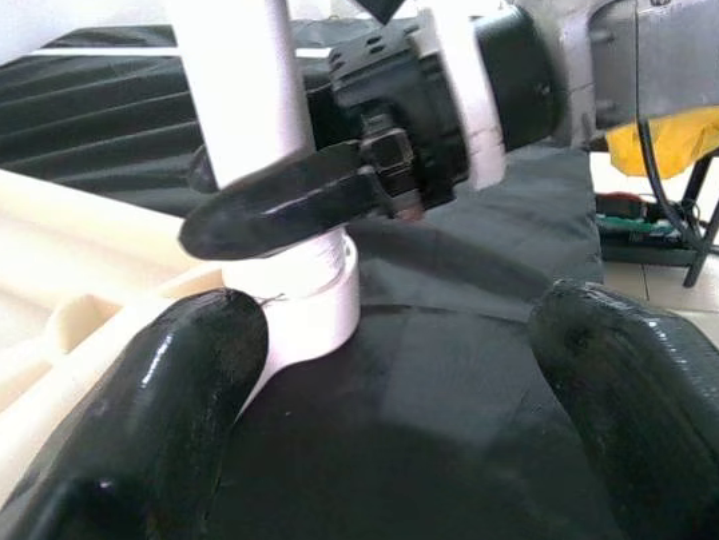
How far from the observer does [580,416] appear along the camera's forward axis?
0.083m

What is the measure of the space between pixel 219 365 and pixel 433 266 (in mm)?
238

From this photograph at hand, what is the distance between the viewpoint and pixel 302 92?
0.182 metres

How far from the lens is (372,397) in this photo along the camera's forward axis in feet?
0.784

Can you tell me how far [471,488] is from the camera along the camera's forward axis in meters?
0.199

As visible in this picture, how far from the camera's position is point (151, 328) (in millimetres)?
79

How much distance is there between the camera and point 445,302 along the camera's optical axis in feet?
0.931

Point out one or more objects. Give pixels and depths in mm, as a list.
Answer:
- corner socket (312, 305): 242 mm

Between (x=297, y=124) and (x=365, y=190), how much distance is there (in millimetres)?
36

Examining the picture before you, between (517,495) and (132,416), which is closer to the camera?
(132,416)

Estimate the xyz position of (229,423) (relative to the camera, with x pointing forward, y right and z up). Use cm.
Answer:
(8.3, -2.0, -2.4)

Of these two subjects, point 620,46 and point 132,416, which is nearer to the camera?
point 132,416

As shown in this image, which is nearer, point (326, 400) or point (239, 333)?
point (239, 333)

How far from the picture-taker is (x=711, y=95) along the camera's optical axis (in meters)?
0.168

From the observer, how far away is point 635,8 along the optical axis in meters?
0.159

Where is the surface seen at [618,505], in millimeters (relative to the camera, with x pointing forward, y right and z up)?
(72, 35, -32)

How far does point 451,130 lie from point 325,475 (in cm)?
13.7

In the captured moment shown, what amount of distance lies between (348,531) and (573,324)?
0.141 metres
